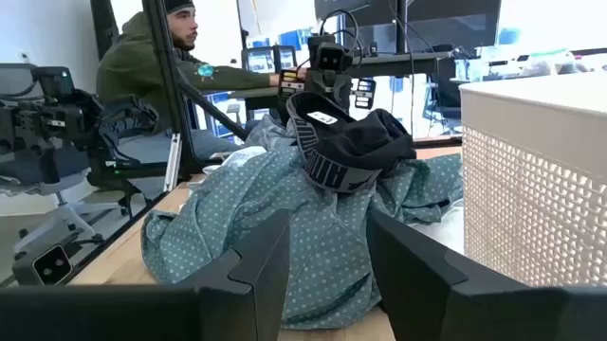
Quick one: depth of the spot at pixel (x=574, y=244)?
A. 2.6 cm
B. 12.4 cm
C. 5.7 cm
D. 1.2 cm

B

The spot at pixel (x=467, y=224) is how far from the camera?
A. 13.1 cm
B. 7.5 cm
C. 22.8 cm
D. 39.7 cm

C

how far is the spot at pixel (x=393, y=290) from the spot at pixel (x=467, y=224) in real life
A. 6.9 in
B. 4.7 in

A

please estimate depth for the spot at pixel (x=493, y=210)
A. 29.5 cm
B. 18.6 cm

B

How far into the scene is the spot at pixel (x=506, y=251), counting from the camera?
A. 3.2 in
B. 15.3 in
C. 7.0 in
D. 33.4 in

C

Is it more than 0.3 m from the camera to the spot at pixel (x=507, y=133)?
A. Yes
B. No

B

